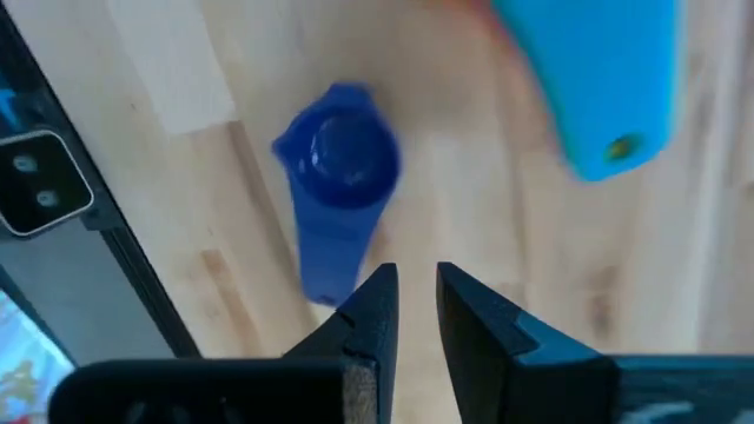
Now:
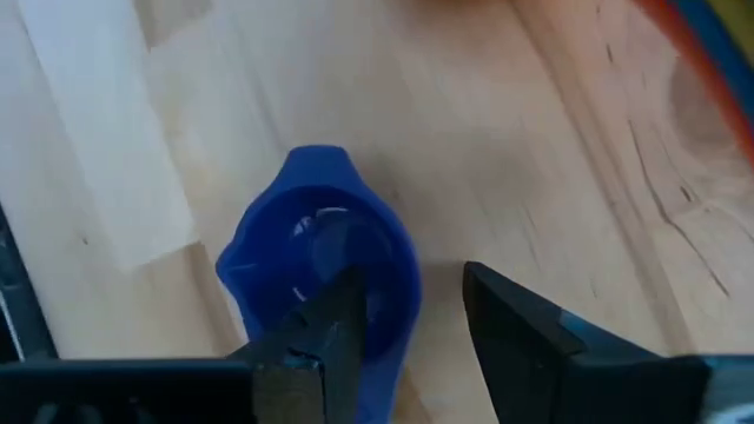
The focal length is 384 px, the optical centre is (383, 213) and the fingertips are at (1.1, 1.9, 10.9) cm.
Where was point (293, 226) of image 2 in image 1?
[322, 123]
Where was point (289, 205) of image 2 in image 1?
[324, 114]
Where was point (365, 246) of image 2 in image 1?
[365, 142]
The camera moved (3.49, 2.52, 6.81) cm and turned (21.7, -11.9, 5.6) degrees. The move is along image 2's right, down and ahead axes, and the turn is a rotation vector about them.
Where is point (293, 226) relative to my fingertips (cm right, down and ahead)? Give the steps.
Same point in image 1: (322, 123)
Lens distortion: small
With the camera's turn undone = (322, 123) rotated by (-21.7, 11.9, -5.6) degrees = (402, 273)
Disparity in x = 402 - 293 = 109 px
Pixels from centre = 402 - 383 = 19 px
Depth = (focal length * move right - pixels from centre * move ahead) / disparity = (384 * 3.49 - 19 * 6.81) / 109 = (1340.16 - 129.39) / 109 = 1210.77 / 109 = 11.1 cm
Right of the camera = (x - centre x) * depth / focal length = (293 - 383) * 11.1 / 384 = -2.6 cm
Down from the camera = (y - centre y) * depth / focal length = (226 - 213) * 11.1 / 384 = 0.4 cm
From the fingertips = (right, down, depth) - fingertips = (-2.6, 0.4, 11.1) - (1.1, 1.9, 10.9) = (-3.7, -1.5, 0.2) cm
Between the fingers? maybe
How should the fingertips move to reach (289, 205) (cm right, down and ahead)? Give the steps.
Same point in image 1: (324, 114)
Lens distortion: small
With the camera's turn undone = (324, 114) rotated by (-21.7, 11.9, -5.6) degrees = (403, 264)
Disparity in x = 403 - 289 = 114 px
Pixels from centre = 403 - 383 = 20 px
Depth = (focal length * move right - pixels from centre * move ahead) / disparity = (384 * 3.49 - 20 * 6.81) / 114 = (1340.16 - 136.2) / 114 = 1203.96 / 114 = 10.6 cm
Right of the camera = (x - centre x) * depth / focal length = (289 - 383) * 10.6 / 384 = -2.6 cm
Down from the camera = (y - centre y) * depth / focal length = (205 - 213) * 10.6 / 384 = -0.2 cm
From the fingertips = (right, down, depth) - fingertips = (-2.6, -0.2, 10.6) - (1.1, 1.9, 10.9) = (-3.7, -2.1, -0.3) cm
Between the fingers? no
